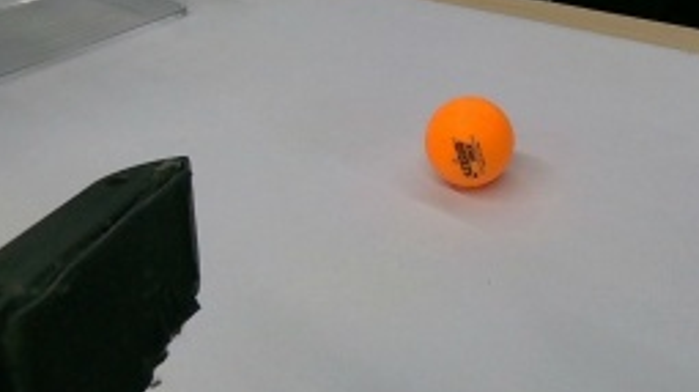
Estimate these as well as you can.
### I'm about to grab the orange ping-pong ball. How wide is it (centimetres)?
4

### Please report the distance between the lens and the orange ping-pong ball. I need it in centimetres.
25

